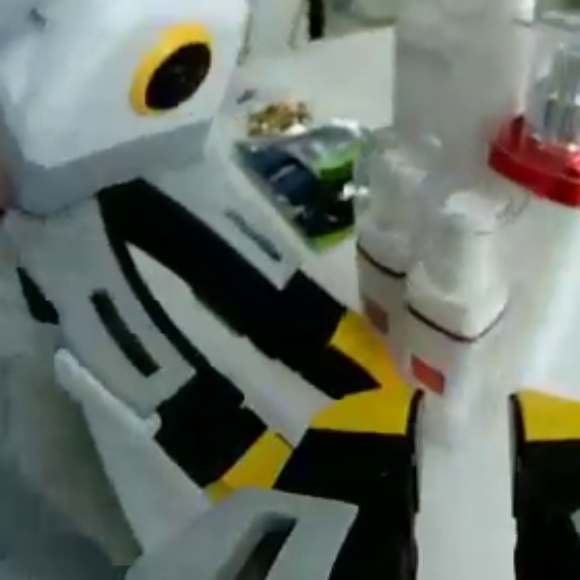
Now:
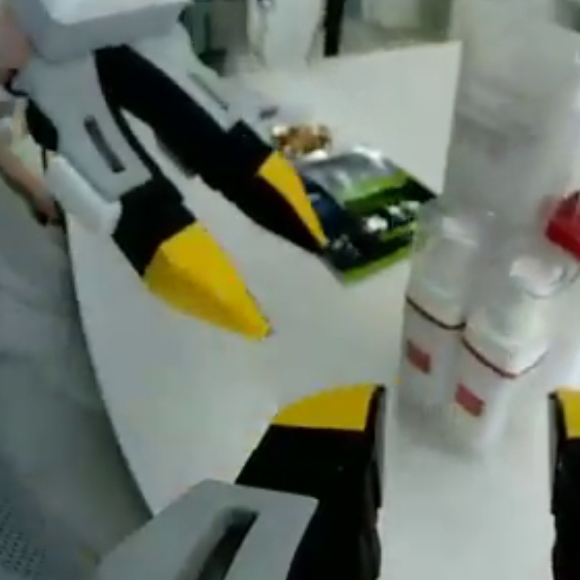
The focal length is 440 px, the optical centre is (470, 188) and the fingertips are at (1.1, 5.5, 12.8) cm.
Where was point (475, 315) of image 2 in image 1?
[416, 270]
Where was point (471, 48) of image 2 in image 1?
out of view
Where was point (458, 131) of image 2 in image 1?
[401, 58]
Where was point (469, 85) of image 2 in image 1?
[406, 10]
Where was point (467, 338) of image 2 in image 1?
[410, 301]
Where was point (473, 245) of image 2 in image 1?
[420, 179]
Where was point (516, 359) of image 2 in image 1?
[470, 319]
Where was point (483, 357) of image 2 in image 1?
[432, 321]
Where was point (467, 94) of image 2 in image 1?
[405, 19]
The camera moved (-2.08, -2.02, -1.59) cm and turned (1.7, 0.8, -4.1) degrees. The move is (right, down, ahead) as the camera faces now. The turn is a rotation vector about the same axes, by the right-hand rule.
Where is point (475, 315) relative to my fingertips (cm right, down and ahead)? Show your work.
In image 1: (416, 270)
Lens distortion: small
Without the rotation = (416, 270) rotated by (-1.7, -0.8, 4.1) degrees = (403, 279)
Shift in x = 403 - 475 = -72 px
Pixels from centre = 403 - 470 = -67 px
Depth = (focal length * move right - pixels from centre * move ahead) / shift = (440 * (-2.08) - (-67) * (-1.59)) / (-72) = (-915.2 - 106.53) / (-72) = -1021.73 / (-72) = 14.2 cm
Right of the camera ≈ 0.2 cm
Down from the camera ≈ 4.3 cm
From the fingertips = (right, down, depth) - fingertips = (0.2, 4.3, 14.2) - (1.1, 5.5, 12.8) = (-0.9, -1.2, 1.4) cm
Would the fingertips close on that exact spot? maybe
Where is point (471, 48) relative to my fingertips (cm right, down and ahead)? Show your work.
In image 1: out of view, so can't triangulate
Estimated depth ≈ 16.1 cm
Right of the camera ≈ 0.0 cm
Down from the camera ≈ -5.3 cm
From the fingertips = (right, down, depth) - fingertips = (0.0, -5.3, 16.1) - (1.1, 5.5, 12.8) = (-1.1, -10.8, 3.3) cm
Would the fingertips close on that exact spot? no
